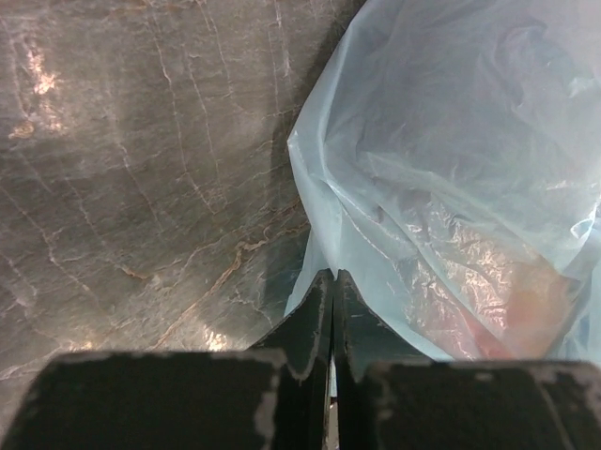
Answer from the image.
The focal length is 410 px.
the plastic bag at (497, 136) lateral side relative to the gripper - right
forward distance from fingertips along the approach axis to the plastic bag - 4 centimeters
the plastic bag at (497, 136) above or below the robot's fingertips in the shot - above
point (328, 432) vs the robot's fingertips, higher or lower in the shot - lower
